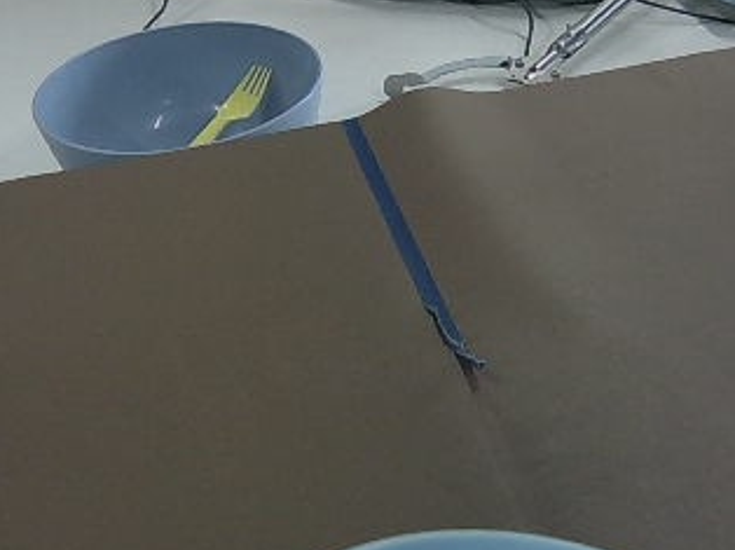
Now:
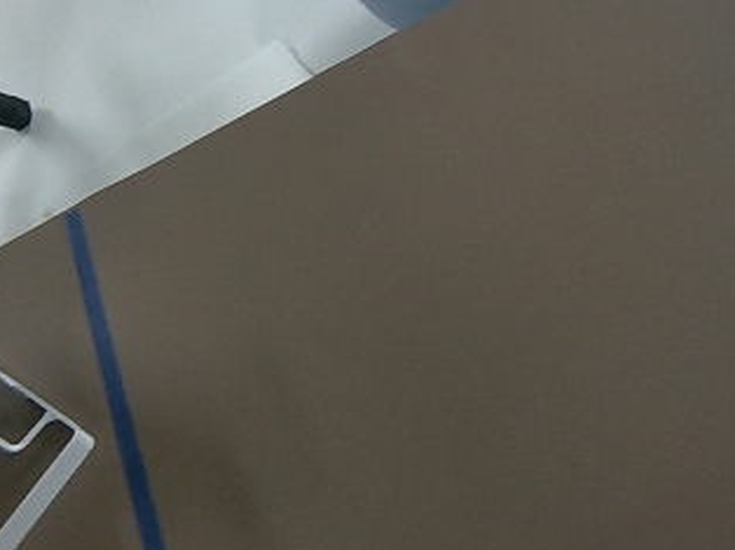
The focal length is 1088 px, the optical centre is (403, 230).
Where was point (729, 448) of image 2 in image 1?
out of view
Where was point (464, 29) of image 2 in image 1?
[100, 183]
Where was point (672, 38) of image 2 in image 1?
[264, 232]
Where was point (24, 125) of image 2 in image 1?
out of view
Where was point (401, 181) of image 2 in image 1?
out of view
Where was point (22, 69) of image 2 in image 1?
out of view
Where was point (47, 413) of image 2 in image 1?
out of view
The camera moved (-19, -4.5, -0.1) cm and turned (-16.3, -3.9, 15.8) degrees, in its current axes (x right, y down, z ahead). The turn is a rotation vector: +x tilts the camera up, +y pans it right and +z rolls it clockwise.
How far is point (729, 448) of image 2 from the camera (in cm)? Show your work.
In image 1: out of view, so can't triangulate
Depth by eye ≈ 42.0 cm
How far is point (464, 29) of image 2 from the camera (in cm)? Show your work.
In image 1: (100, 183)
Lens distortion: small
With the camera's turn undone = (100, 183) rotated by (16.3, 3.9, -15.8) degrees = (122, -53)
Disparity in x = 122 - 464 = -342 px
Pixels from centre = 122 - 403 = -281 px
Depth = (focal length * move right - pixels from centre * move ahead) / disparity = (1088 * (-19) - (-281) * (-0.1)) / (-342) = (-20672 - 28.1) / (-342) = -20700.1 / (-342) = 60.5 cm
